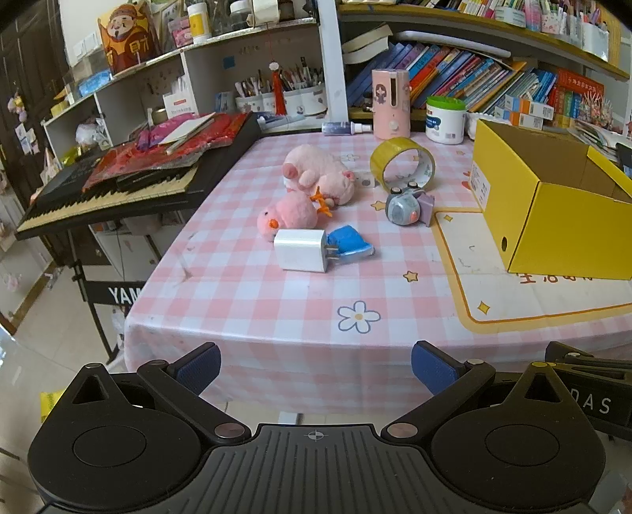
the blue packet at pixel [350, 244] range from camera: 31.2 cm
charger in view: true
